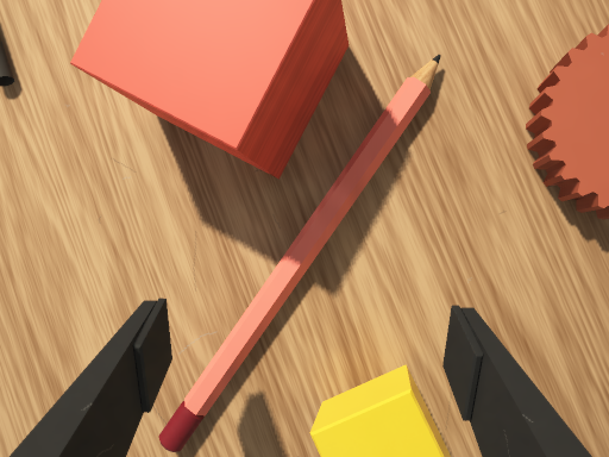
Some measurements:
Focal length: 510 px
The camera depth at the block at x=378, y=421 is 0.122 meters.
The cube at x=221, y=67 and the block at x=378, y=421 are 0.090 meters apart.
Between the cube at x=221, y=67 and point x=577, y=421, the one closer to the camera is the cube at x=221, y=67.
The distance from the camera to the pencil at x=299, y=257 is 0.146 meters.
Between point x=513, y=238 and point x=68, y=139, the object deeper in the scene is point x=68, y=139.
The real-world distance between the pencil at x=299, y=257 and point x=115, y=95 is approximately 0.082 meters.
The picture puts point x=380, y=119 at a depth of 0.147 meters.
